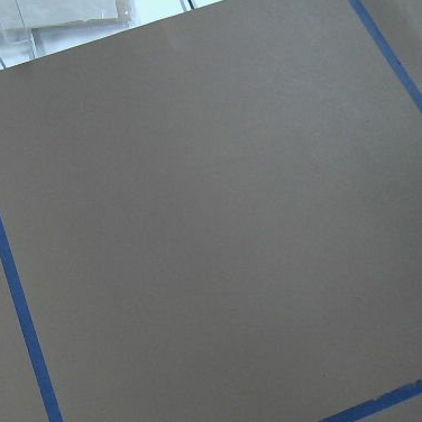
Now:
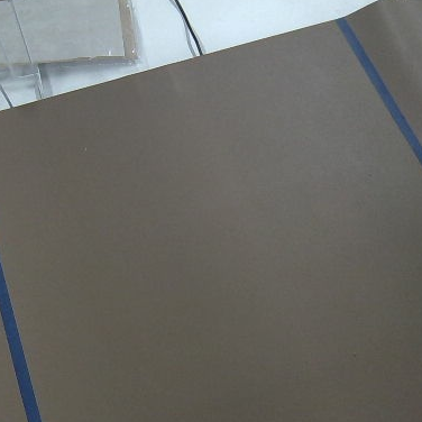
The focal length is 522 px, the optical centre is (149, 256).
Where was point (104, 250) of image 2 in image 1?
[104, 205]
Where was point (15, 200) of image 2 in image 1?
[13, 159]
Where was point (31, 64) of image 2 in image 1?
[25, 29]
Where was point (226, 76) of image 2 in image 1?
[220, 29]
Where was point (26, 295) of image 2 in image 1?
[28, 251]
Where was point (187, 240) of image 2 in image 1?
[187, 192]
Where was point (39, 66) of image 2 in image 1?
[33, 32]
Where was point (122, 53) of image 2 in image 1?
[115, 15]
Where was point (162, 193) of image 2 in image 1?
[159, 147]
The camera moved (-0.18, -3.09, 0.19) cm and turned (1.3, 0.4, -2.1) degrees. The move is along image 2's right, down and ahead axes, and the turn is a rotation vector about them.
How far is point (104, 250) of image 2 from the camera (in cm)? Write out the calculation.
In image 1: (104, 205)
Lens distortion: small
With the camera's turn undone = (104, 205) rotated by (-1.3, -0.4, 2.1) degrees = (102, 215)
Shift in y = 215 - 250 = -35 px
Pixels from centre = 215 - 256 = -41 px
Depth = (focal length * move down - pixels from centre * move ahead) / shift = (522 * (-3.09) - (-41) * 0.19) / (-35) = (-1612.98 - (-7.79)) / (-35) = -1605.19 / (-35) = 45.9 cm
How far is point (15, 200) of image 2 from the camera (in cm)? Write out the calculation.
In image 1: (13, 159)
Lens distortion: small
With the camera's turn undone = (13, 159) rotated by (-1.3, -0.4, 2.1) degrees = (13, 166)
Shift in y = 166 - 200 = -34 px
Pixels from centre = 166 - 256 = -90 px
Depth = (focal length * move down - pixels from centre * move ahead) / shift = (522 * (-3.09) - (-90) * 0.19) / (-34) = (-1612.98 - (-17.1)) / (-34) = -1595.88 / (-34) = 46.9 cm
